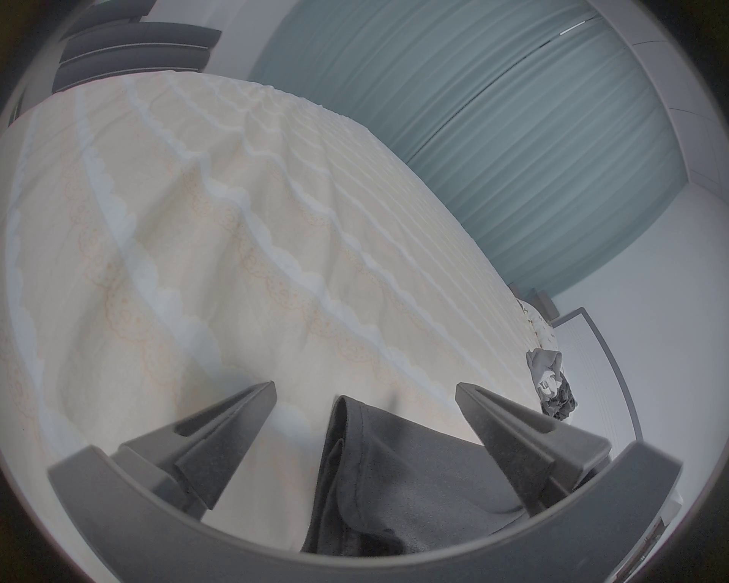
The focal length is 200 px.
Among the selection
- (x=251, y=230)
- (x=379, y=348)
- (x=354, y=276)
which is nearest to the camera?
(x=251, y=230)

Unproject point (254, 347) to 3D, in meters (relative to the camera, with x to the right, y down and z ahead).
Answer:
(-0.051, 0.026, 0.083)

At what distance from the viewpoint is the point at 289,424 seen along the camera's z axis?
3.12 inches

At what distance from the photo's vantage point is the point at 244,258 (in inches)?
3.95

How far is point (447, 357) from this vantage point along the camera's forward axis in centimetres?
19.8

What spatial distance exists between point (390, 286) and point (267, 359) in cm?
13.5

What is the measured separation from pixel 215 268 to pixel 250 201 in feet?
0.21

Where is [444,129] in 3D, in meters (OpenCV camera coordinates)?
(0.530, -1.066, 1.017)

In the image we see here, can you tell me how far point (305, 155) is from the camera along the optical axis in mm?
228

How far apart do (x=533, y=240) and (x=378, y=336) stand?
174.3 centimetres

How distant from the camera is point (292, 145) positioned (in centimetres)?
22.3

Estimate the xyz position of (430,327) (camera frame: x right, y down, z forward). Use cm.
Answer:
(7.2, 3.8, 20.4)

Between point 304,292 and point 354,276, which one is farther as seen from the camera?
point 354,276

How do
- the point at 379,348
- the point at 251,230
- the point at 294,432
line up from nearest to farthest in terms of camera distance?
the point at 294,432 < the point at 251,230 < the point at 379,348

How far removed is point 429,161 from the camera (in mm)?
1172

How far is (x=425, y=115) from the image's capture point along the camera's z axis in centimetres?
99.3

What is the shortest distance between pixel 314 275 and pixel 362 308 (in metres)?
0.04

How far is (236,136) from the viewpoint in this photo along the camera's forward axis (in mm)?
152

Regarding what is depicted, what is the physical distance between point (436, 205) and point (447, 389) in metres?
0.81

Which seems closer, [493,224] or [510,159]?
[510,159]

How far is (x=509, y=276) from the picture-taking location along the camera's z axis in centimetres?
146.0

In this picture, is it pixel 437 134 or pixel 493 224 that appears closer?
pixel 437 134

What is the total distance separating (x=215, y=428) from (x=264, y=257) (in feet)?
0.30
